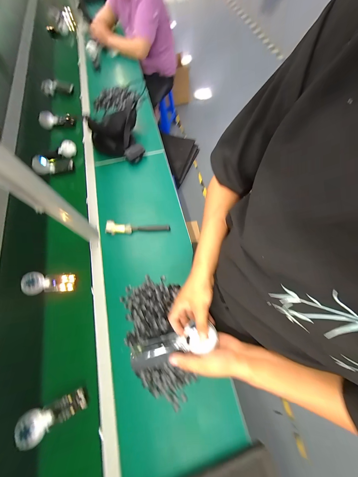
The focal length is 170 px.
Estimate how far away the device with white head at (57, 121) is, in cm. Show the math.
Edge pixels: (38, 118), (74, 125)
Real size ≈ 20.1 cm
Size in pixels = √((74 - 38)² + (125 - 118)²) = 37 px
Depth = focal length · real size / size in pixels = 170 · 20.1 / 37 = 92.4 cm
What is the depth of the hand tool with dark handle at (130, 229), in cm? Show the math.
Edge pixels: (105, 226), (169, 231)
Real size ≈ 25.9 cm
Size in pixels = √((169 - 105)² + (231 - 226)²) = 64 px
Depth = focal length · real size / size in pixels = 170 · 25.9 / 64 = 68.8 cm
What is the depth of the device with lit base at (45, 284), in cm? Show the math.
Edge pixels: (20, 284), (75, 284)
Real size ≈ 19.7 cm
Size in pixels = 75 - 20 = 55 px
Depth = focal length · real size / size in pixels = 170 · 19.7 / 55 = 60.9 cm
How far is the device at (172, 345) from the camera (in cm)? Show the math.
Edge pixels: (131, 357), (217, 333)
Real size ≈ 17.7 cm
Size in pixels = √((217 - 131)² + (357 - 333)²) = 89 px
Depth = focal length · real size / size in pixels = 170 · 17.7 / 89 = 33.8 cm
